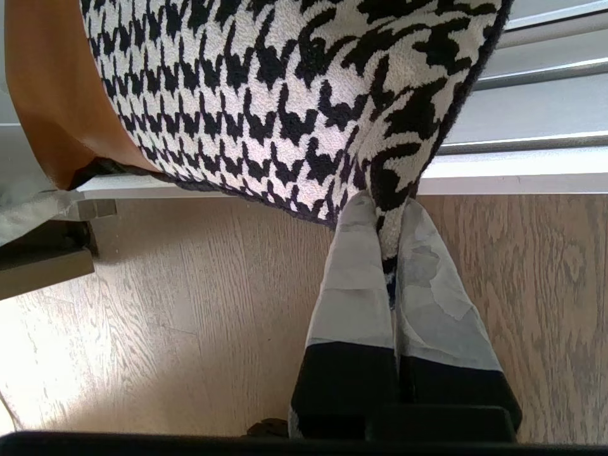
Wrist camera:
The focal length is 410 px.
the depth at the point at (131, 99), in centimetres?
~23.6 centimetres
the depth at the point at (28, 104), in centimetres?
~31.0 centimetres
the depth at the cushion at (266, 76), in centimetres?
~16.4 centimetres
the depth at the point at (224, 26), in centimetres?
~17.1 centimetres
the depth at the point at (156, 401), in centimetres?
~72.7 centimetres
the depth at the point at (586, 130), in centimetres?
~22.8 centimetres
